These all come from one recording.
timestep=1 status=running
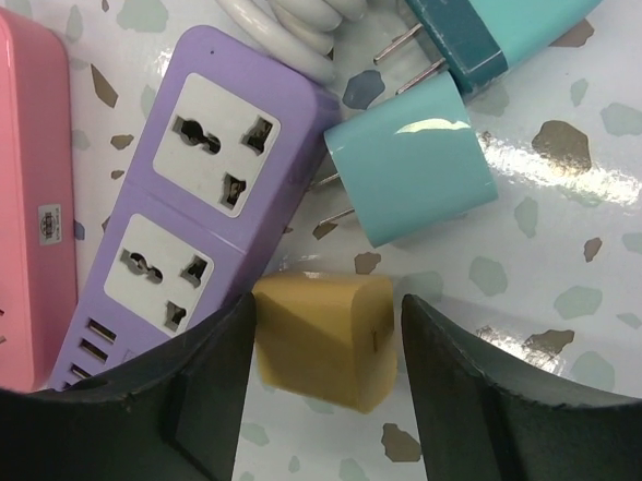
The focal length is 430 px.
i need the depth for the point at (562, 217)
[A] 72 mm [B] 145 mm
B

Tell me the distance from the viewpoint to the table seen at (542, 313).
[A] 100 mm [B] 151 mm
B

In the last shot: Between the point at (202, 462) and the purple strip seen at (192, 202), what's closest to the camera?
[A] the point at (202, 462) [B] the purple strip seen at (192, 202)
A

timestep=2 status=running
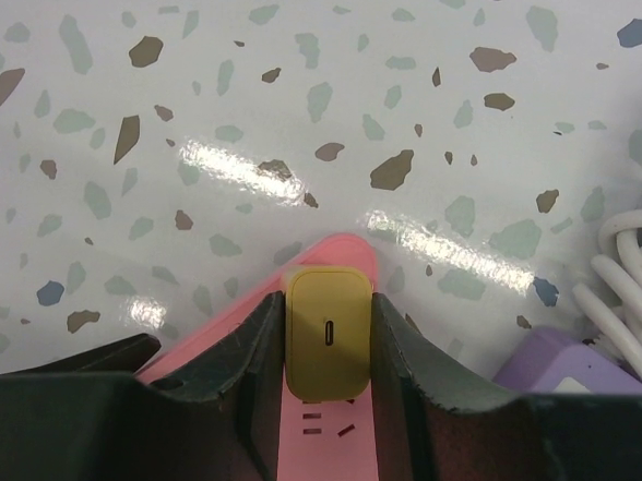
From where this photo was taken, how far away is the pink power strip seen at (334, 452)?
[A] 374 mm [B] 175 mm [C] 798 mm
B

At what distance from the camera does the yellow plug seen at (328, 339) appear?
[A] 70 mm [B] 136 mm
B

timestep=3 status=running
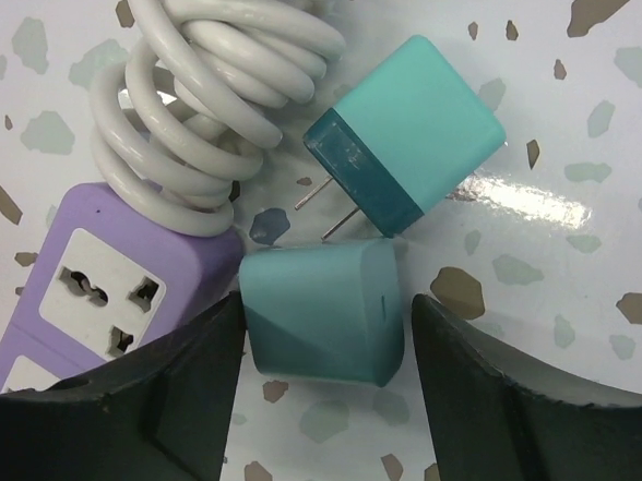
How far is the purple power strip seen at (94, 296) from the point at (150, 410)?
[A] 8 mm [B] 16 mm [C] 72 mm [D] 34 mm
C

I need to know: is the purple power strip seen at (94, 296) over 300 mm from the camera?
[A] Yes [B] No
B

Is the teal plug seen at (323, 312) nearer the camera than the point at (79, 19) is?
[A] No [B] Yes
B

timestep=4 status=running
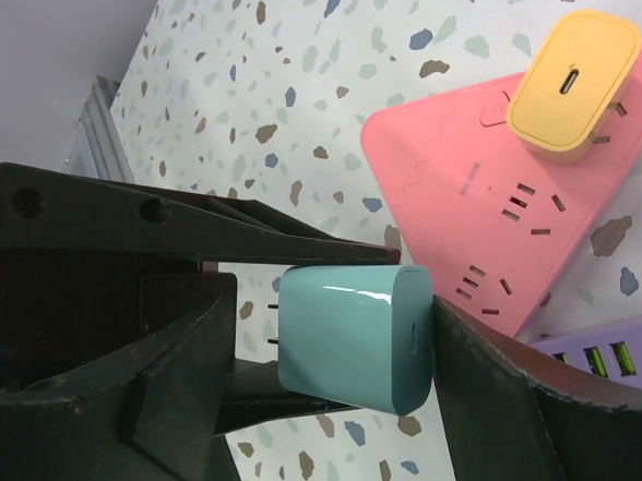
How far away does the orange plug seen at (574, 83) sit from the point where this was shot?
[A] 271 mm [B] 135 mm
B

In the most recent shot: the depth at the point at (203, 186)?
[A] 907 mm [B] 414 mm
B

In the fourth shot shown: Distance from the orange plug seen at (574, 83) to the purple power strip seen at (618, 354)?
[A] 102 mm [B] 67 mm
A

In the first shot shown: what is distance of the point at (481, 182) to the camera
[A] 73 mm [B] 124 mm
B

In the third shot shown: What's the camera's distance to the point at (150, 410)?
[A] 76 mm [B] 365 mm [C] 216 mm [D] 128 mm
A

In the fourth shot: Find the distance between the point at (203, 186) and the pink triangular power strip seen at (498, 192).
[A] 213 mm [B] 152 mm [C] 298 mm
C

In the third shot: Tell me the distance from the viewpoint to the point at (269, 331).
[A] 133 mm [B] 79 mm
A

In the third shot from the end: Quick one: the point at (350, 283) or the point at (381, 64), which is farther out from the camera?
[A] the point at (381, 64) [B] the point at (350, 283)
A

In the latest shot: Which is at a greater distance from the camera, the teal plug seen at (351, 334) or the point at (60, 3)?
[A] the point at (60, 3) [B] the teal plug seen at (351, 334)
A

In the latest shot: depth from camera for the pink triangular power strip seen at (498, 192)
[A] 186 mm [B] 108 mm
A

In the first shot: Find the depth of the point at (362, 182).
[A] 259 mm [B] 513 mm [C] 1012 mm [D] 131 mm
D

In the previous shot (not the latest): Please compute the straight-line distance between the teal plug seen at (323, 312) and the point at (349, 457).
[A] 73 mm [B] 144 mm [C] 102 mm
A

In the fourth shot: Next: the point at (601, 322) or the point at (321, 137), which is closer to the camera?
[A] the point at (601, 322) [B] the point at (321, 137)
A

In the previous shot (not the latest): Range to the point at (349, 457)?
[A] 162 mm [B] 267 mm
A

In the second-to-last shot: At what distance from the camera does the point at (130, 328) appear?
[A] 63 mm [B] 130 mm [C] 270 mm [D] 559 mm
B

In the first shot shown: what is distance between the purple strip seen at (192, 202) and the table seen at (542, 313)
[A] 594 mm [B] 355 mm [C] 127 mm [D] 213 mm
C

